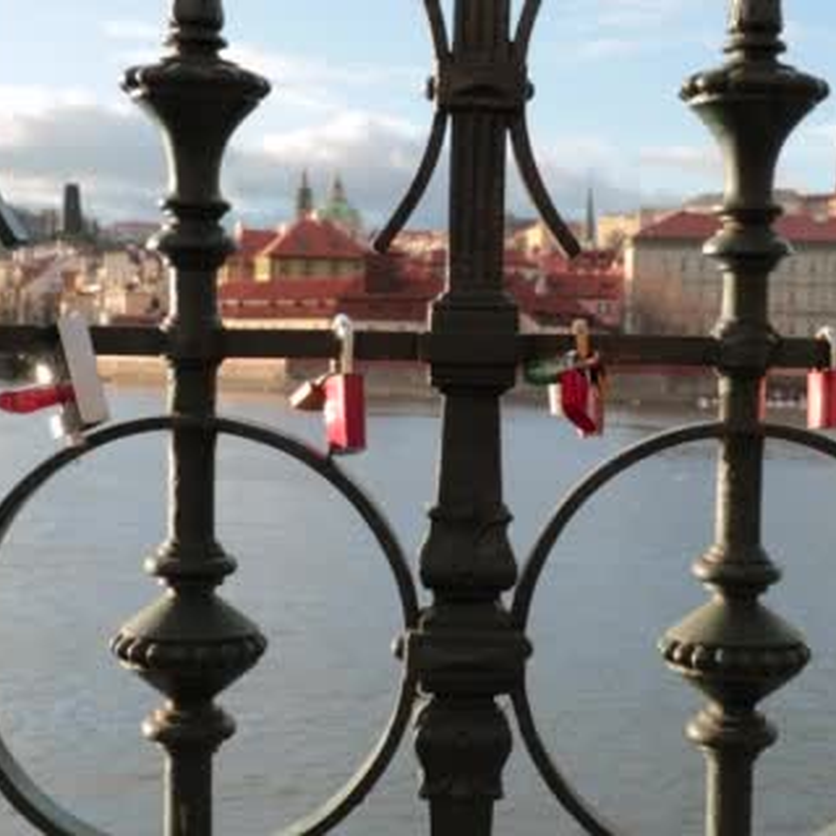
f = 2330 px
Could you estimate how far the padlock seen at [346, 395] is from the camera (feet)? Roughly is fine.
4 feet.

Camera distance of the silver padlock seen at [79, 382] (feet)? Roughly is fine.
4 feet.

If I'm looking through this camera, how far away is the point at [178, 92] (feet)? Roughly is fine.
4 feet.

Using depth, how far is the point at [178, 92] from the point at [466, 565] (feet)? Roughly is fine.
1 foot.

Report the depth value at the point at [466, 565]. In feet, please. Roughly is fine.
4 feet.

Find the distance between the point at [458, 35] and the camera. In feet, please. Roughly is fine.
4 feet.

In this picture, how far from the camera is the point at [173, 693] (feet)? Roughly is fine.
4 feet.

